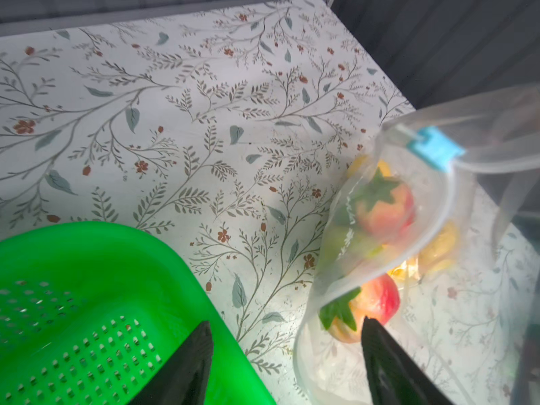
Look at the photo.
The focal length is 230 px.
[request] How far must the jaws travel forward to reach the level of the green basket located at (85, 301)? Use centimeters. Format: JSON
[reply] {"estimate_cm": 6.5}
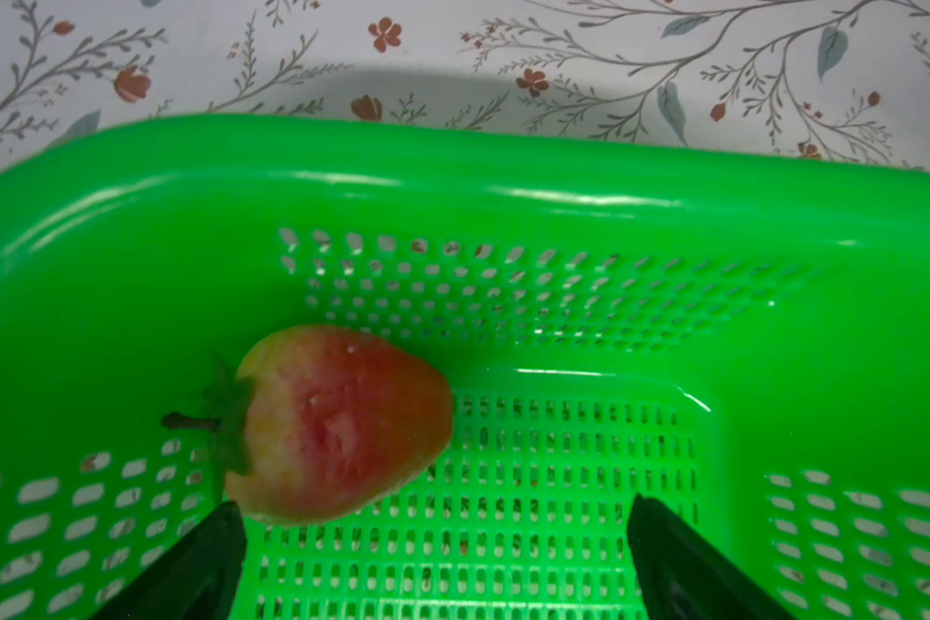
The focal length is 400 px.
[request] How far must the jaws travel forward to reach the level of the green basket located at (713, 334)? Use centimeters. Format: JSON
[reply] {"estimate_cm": 5.2}
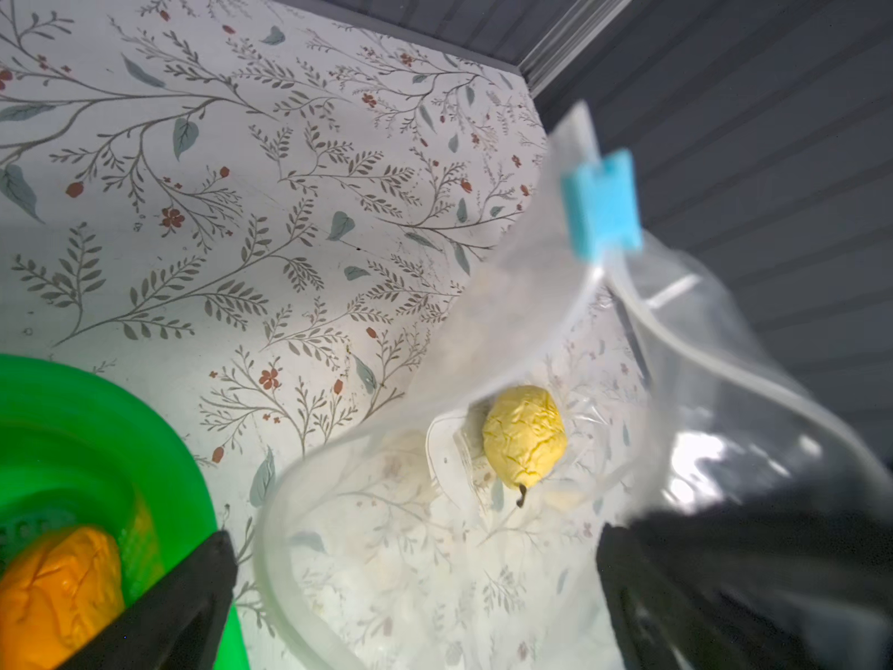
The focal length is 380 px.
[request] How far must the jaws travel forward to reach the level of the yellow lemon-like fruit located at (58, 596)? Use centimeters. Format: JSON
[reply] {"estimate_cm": 2.7}
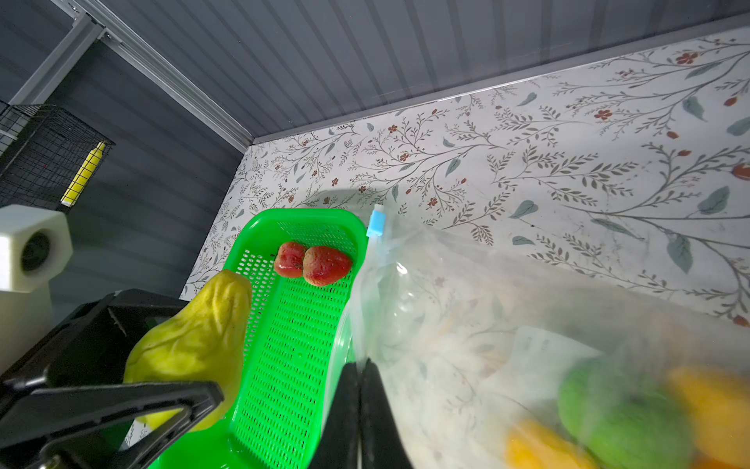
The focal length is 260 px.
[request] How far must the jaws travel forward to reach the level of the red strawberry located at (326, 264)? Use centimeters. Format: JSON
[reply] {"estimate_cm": 26.7}
